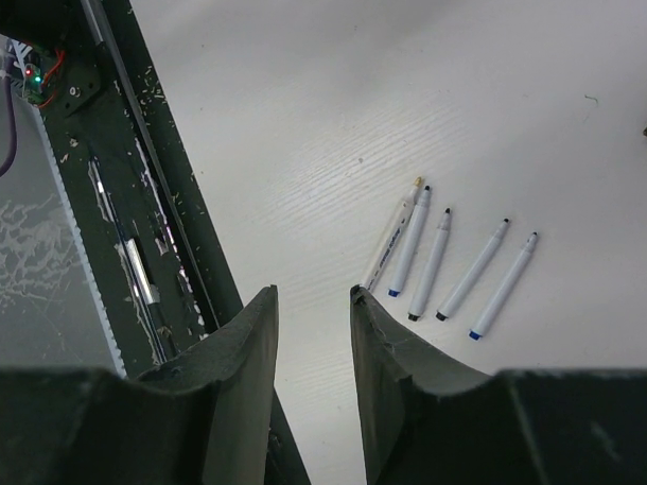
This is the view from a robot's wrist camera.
> Q: distance between the spot at (403,239) and the dark base rail located at (140,202)? Round it.
27 cm
> If you measured from the camera, would the spot at (457,311) or the dark base rail located at (140,202) be closer?
the spot at (457,311)
> Camera-to-spot at (583,52) range? Round it.
27 cm
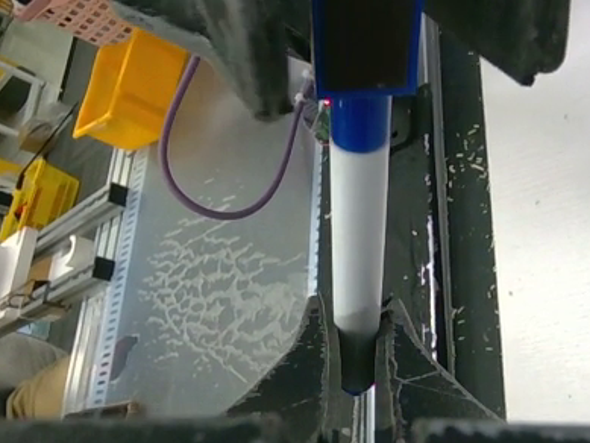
> Q: distance between the white marker located at (352,228) and the spot at (65,109)? Round it.
450 cm
> If you measured from the camera, would the white marker located at (352,228) or the spot at (317,314) be closer?
the white marker located at (352,228)
> Camera-to-spot at (65,109) range? Round it.
426 cm
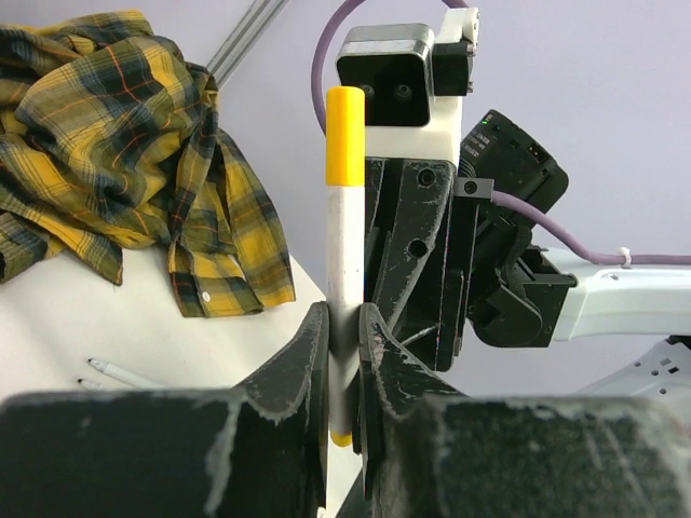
> Q: distance between the plaid shirt located at (109,130) and the yellow-capped marker located at (346,270)? Round it.
35 cm
> If you measured from the camera, would the yellow-capped marker located at (346,270) or the plaid shirt located at (109,130) be closer?
the yellow-capped marker
> Camera-to-spot at (388,314) range? Round it.
16 cm
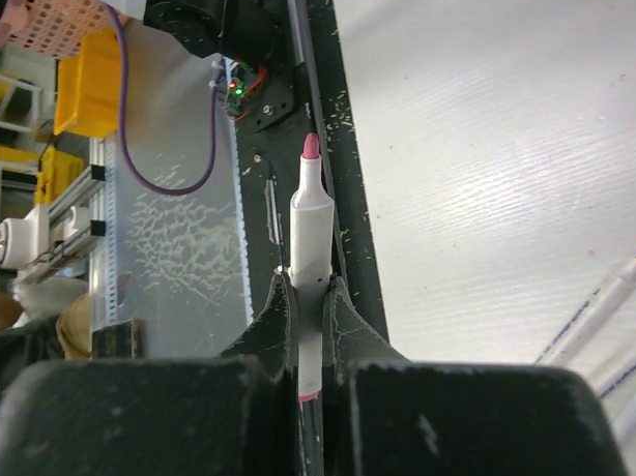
> Q: distance between the spot at (346,167) and the white marker barrel located at (310,230)? Round it.
28 cm
> If you measured from the camera, would the white marker barrel located at (310,230) or the spot at (346,167) be closer?
the white marker barrel located at (310,230)
> Camera-to-spot at (228,88) range? Round it.
48 cm
